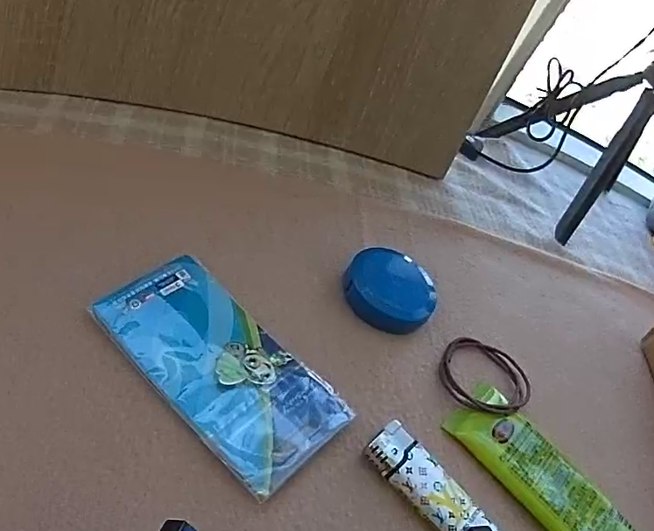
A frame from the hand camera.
**How far back from the lens is the blue packet at (221, 371)? Roughly is fine. Reply in plain English.**
It's 21 cm away.

**I want to know how far the blue lid at (390, 289) is from the camera. Roughly is fine. Reply in plain English.**
Approximately 27 cm.

**From this vantage point, how far off is the green tube at (563, 502)? Roughly is fine. Reply in plain English.**
I'd estimate 22 cm.

**How far does the patterned lighter at (432, 485) lie from the point of view of this shot? Roughly is fine. Reply in plain English.**
Looks like 20 cm.

**If I'm looking through this camera, how far away is the surface at (216, 108)? Roughly is fine. Reply in plain English.**
Its depth is about 34 cm.

**distance from the blue packet at (221, 371) to the blue lid at (390, 289)? Roughly is fine. Reply in plain English.**
10 cm

**What's the camera's distance to the surface at (193, 464)? Roughly is fine. Reply in plain English.**
About 19 cm.

